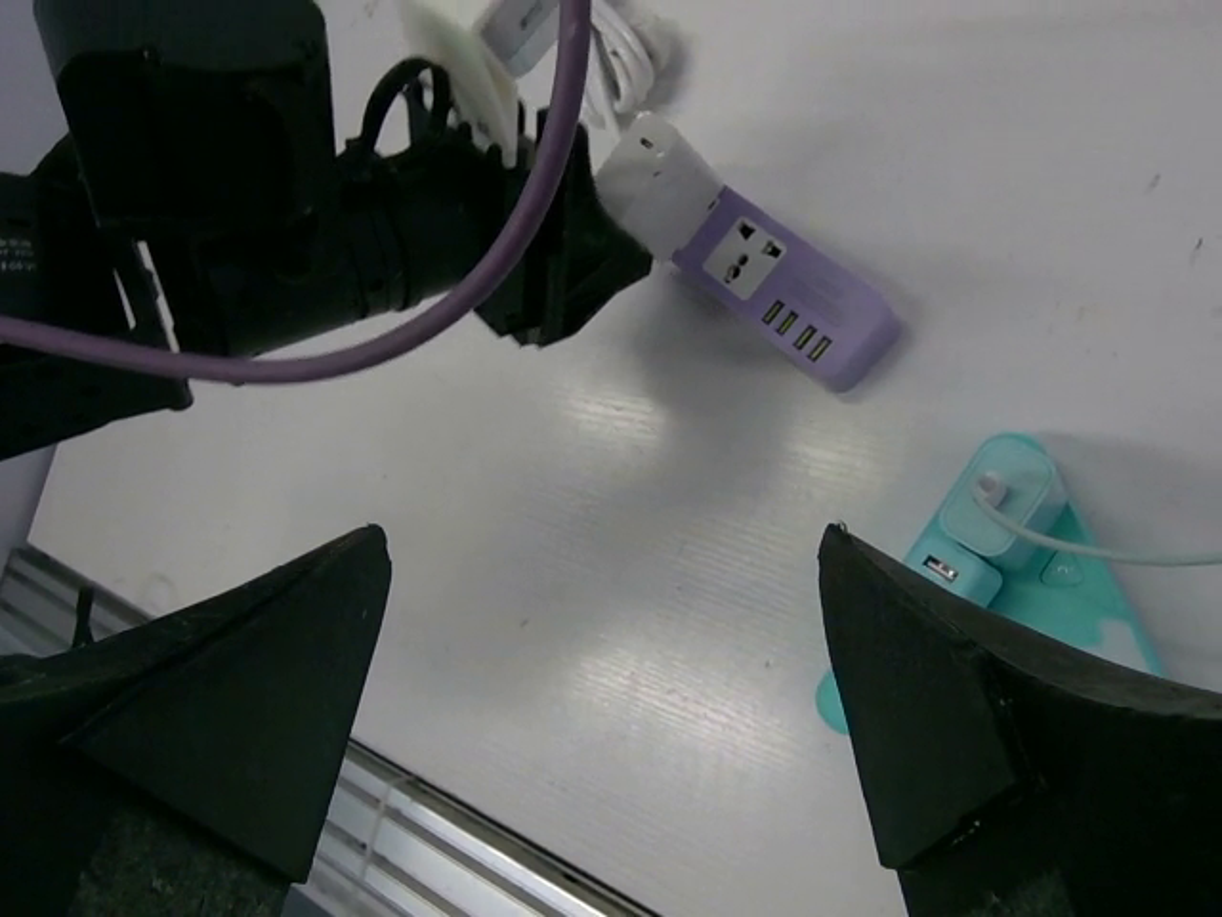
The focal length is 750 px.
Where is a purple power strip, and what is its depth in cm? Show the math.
Position in the image: (821, 314)
Edges: (701, 226), (879, 360)
Size in the image = √((879 − 701)² + (360 − 226)²) = 223 px
Actual size ≈ 11.7 cm
Depth = focal length × actual size ÷ size in the image = 750 × 11.7 ÷ 223 = 39.3 cm
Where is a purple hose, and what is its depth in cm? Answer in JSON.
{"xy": [48, 339], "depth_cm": 20.6}
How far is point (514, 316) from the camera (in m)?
0.318
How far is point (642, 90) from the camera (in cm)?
44.7
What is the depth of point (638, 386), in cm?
43.4
